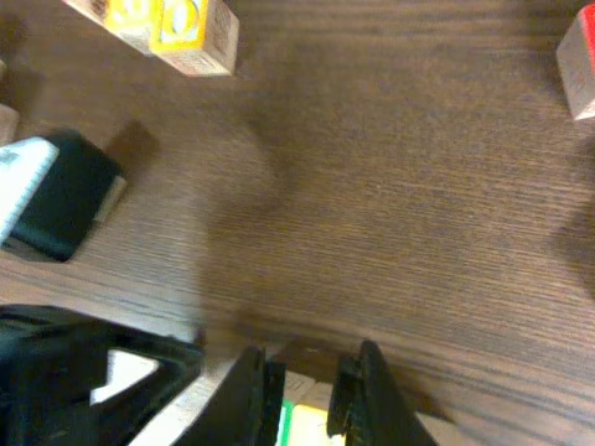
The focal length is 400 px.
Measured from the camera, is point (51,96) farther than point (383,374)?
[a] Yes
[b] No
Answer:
a
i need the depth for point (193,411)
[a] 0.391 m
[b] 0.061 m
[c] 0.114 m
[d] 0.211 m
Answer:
d
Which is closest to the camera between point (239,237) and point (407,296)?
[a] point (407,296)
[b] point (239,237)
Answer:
a
